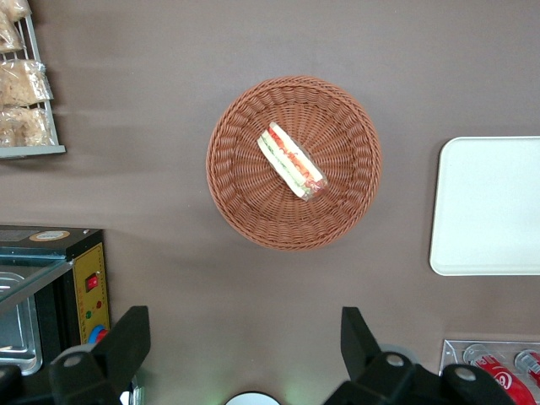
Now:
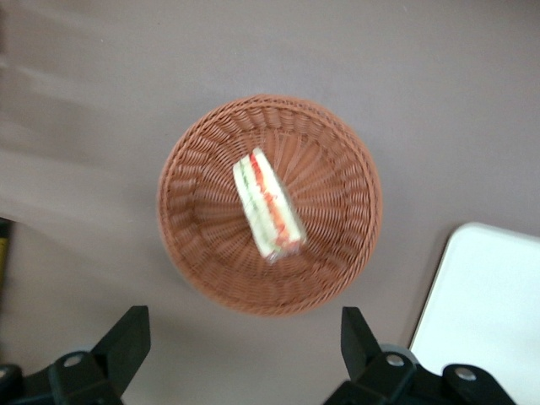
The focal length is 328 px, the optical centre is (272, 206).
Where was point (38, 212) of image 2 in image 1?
[118, 217]
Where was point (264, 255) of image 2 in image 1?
[299, 196]
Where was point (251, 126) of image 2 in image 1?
[263, 107]
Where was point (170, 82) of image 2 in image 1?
[192, 90]
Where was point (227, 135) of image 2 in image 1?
[246, 119]
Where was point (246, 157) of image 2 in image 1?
[265, 131]
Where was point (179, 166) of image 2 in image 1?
[217, 152]
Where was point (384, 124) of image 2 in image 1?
[365, 77]
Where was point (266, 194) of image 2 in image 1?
[288, 154]
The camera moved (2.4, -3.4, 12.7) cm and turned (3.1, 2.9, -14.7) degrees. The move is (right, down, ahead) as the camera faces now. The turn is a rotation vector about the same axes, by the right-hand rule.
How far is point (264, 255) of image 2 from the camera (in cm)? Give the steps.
Same point in image 1: (299, 196)
Lens distortion: small
Corrected for the turn = (299, 196) rotated by (-3.1, -2.9, 14.7) degrees = (282, 219)
Shift in y = 219 - 255 = -36 px
Pixels from centre = 219 - 206 = 13 px
Depth = (focal length × move down - pixels from centre × move ahead) / shift = (328 × (-3.4) - 13 × 12.7) / (-36) = (-1115.2 - 165.1) / (-36) = -1280.3 / (-36) = 35.6 cm
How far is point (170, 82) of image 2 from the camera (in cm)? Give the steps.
Same point in image 1: (192, 90)
Lens distortion: small
Corrected for the turn = (192, 90) rotated by (-3.1, -2.9, 14.7) degrees = (206, 90)
Shift in x = 206 - 170 = 36 px
Pixels from centre = 206 - 272 = -66 px
Depth = (focal length × move right - pixels from centre × move ahead) / shift = (328 × 2.4 - (-66) × 12.7) / 36 = (787.2 - (-838.2)) / 36 = 1625.4 / 36 = 45.2 cm
